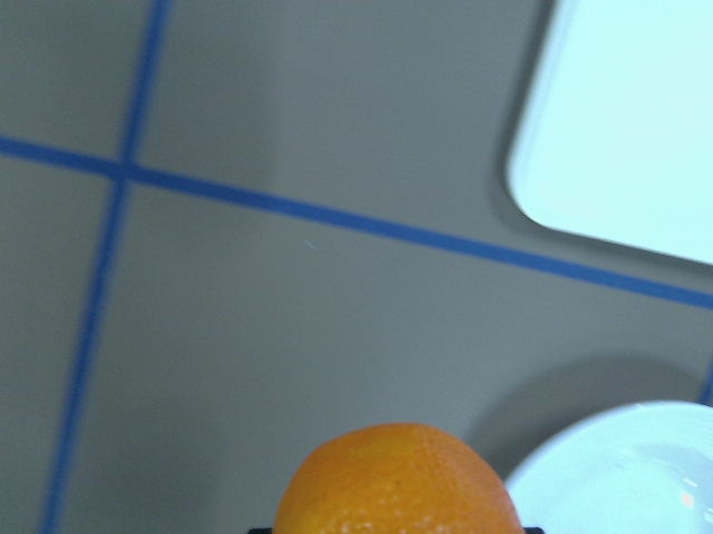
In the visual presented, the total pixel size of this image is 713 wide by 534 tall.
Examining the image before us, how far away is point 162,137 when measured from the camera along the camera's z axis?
0.293m

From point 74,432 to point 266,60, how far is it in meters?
0.249

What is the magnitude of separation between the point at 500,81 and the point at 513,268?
0.112 metres

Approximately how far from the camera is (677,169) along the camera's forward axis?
0.321 m

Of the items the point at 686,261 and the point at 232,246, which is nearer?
the point at 232,246

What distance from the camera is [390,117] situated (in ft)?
0.993

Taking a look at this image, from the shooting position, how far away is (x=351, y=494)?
0.435 feet

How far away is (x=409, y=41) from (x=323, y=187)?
0.097 m

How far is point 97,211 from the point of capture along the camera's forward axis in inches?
11.66

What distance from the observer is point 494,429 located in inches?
13.33

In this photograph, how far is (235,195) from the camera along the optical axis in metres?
0.302

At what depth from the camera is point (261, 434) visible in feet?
1.067

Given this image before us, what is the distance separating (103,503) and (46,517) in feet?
0.115

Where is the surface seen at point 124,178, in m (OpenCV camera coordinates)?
(-0.132, -0.052, 0.295)

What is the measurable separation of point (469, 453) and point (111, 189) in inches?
9.61

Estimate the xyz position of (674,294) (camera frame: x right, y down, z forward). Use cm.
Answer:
(20.6, 1.6, 33.6)

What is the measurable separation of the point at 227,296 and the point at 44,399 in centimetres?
12.6

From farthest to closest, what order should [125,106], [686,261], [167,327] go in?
[686,261] > [167,327] > [125,106]

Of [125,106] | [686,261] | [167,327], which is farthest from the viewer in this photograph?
[686,261]

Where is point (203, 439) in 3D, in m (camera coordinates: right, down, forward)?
(-0.096, 0.106, 0.322)

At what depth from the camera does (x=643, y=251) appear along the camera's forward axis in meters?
0.329

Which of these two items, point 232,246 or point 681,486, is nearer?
point 232,246
